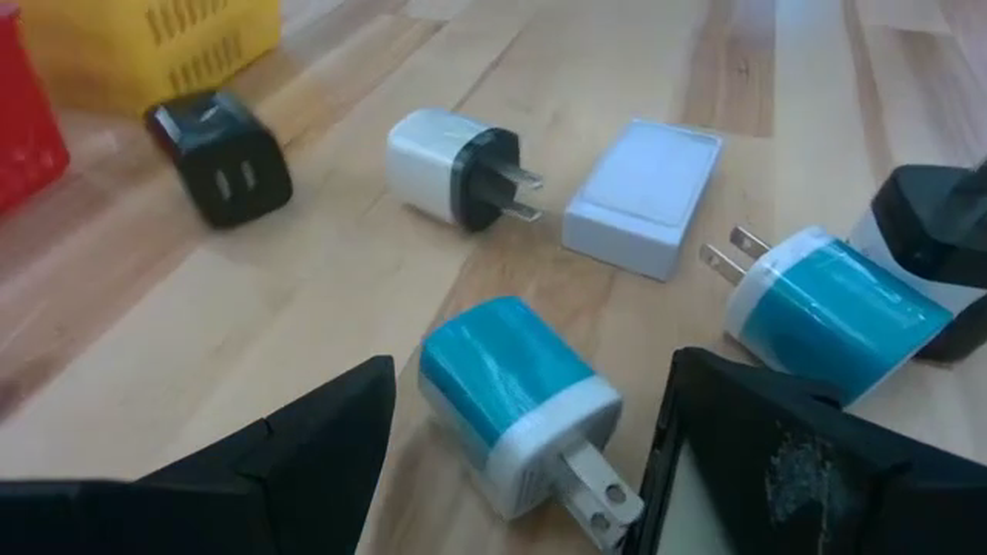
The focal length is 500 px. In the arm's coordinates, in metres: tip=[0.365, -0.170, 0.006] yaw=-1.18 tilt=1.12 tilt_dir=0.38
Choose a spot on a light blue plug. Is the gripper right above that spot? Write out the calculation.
Light blue plug: at (517, 396)
Where the gripper would land: (542, 369)
Gap right in the image ≈ -0.006 m
Gap up in the image ≈ -0.009 m
Image right, in the arm's axes = (cos(yaw), sin(yaw)) = (cos(-1.18), sin(-1.18)) = (0.381, -0.925)
Image up, in the arm's axes = (-sin(yaw), cos(yaw)) = (0.925, 0.381)
Move = gap right × image right + gap up × image up = -0.006 × (0.381, -0.925) + (-0.009) × (0.925, 0.381) = (-0.011, 0.002) m
Target = tip + move = (0.365, -0.170) + (-0.011, 0.002) = (0.354, -0.168) m
Distance to move = √((-0.011)² + 0.002²) = 0.011 m
Lined up (within 0.02 m)? 0.011 < 0.02, so yes
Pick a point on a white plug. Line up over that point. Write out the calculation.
White plug: at (448, 167)
Where the gripper would land: (542, 369)
Gap right in the image ≈ -0.025 m
Gap up in the image ≈ 0.072 m
Image right, in the arm's axes = (cos(yaw), sin(yaw)) = (cos(-1.18), sin(-1.18)) = (0.381, -0.925)
Image up, in the arm's axes = (-sin(yaw), cos(yaw)) = (0.925, 0.381)
Move = gap right × image right + gap up × image up = -0.025 × (0.381, -0.925) + 0.072 × (0.925, 0.381) = (0.057, 0.051) m
Target = tip + move = (0.365, -0.170) + (0.057, 0.051) = (0.422, -0.119) m
Distance to move = √(0.057² + 0.051²) = 0.076 m
Lined up already (within 0.02 m)? 0.076 ≥ 0.02, so no
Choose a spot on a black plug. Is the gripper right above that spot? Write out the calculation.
Black plug: at (224, 154)
Where the gripper would land: (542, 369)
Gap right in the image ≈ -0.099 m
Gap up in the image ≈ 0.080 m
Image right, in the arm's axes = (cos(yaw), sin(yaw)) = (cos(-1.18), sin(-1.18)) = (0.381, -0.925)
Image up, in the arm's axes = (-sin(yaw), cos(yaw)) = (0.925, 0.381)
Move = gap right × image right + gap up × image up = -0.099 × (0.381, -0.925) + 0.080 × (0.925, 0.381) = (0.036, 0.122) m
Target = tip + move = (0.365, -0.170) + (0.036, 0.122) = (0.401, -0.048) m
Distance to move = √(0.036² + 0.122²) = 0.127 m
Lined up (within 0.02 m)? 0.127 ≥ 0.02, so no
